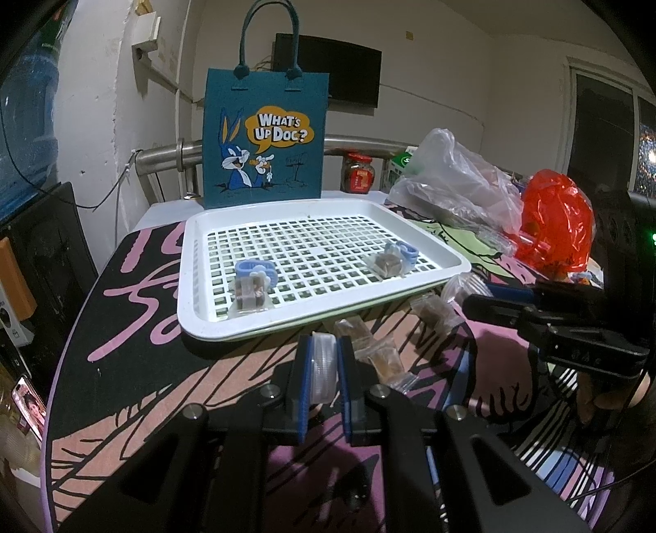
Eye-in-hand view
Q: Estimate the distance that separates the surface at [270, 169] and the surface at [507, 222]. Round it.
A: 19 in
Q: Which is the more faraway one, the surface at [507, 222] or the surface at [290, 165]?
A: My answer is the surface at [290, 165].
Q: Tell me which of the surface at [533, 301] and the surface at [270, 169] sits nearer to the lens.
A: The closer one is the surface at [533, 301].
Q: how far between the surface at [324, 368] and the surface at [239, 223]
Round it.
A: Looks like 12 in.
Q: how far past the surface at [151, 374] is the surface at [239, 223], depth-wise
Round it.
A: About 8 in further away.
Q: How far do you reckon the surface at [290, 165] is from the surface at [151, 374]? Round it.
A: Estimated: 18 in.
